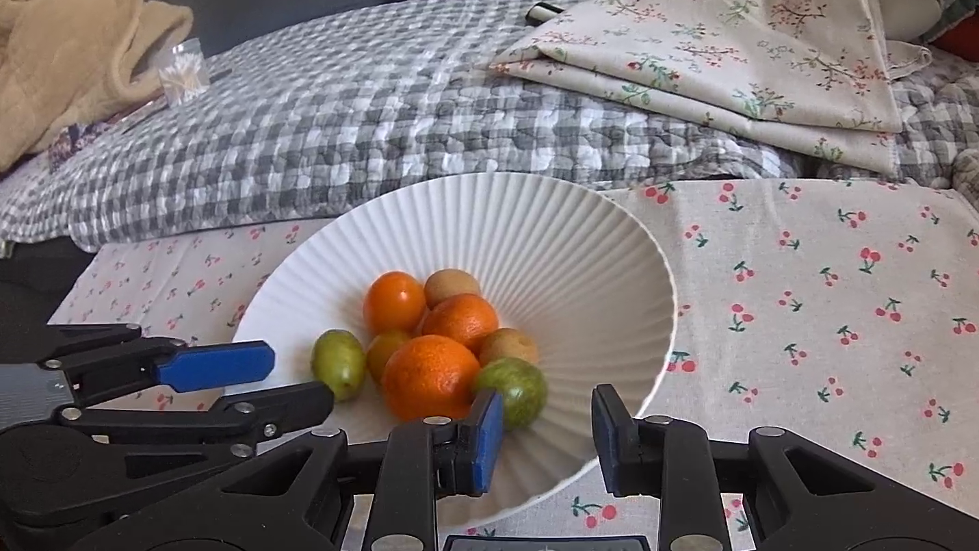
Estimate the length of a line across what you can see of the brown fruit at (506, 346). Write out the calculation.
Physical size ≈ 2.3 cm
Edges: (480, 347), (535, 345)
Size in the image = sqrt((535 - 480)^2 + (347 - 345)^2) = 55 px
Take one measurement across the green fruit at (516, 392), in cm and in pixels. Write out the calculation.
Physical size ≈ 2.7 cm
Edges: (490, 362), (537, 416)
Size in the image = sqrt((537 - 490)^2 + (416 - 362)^2) = 72 px
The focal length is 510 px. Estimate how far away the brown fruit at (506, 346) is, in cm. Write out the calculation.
Depth = focal length * physical size / size in the image = 510 * 2.3 / 55 = 21.3 cm
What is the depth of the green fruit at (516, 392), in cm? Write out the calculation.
Depth = focal length * physical size / size in the image = 510 * 2.7 / 72 = 19.1 cm
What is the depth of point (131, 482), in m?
0.088
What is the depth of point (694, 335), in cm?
24.1
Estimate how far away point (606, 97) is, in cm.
34.1
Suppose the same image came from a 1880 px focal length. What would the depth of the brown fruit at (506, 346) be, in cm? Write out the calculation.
Depth = focal length * physical size / size in the image = 1880 * 2.3 / 55 = 78.6 cm
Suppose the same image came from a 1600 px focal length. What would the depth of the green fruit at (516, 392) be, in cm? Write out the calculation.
Depth = focal length * physical size / size in the image = 1600 * 2.7 / 72 = 60.0 cm
